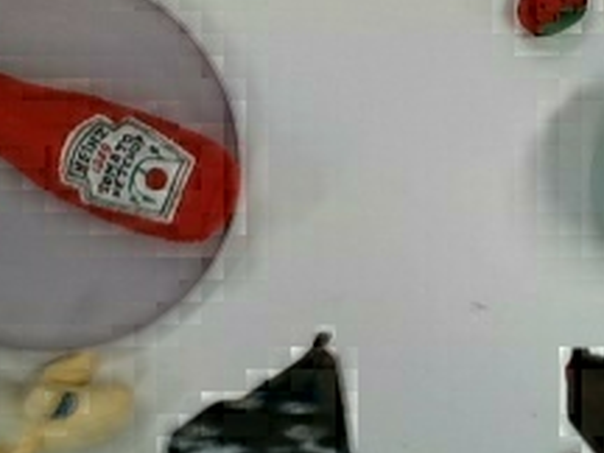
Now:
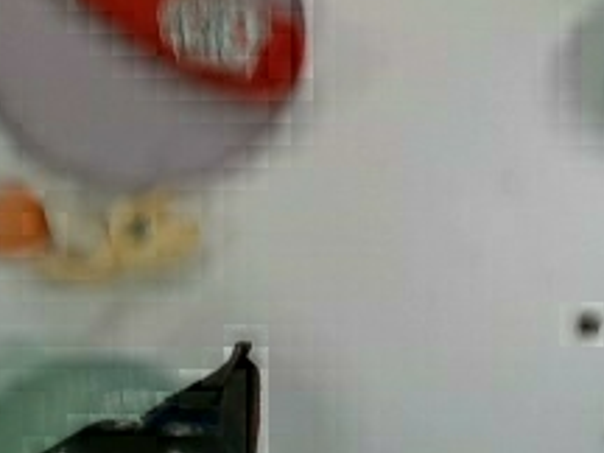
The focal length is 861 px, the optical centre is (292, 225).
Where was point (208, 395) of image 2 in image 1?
on the gripper
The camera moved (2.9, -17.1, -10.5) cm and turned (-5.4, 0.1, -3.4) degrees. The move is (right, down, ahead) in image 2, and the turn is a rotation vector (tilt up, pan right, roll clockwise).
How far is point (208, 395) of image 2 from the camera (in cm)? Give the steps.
Match in image 1: it moves with the camera, so can't triangulate
Estimated depth ≈ 13.4 cm
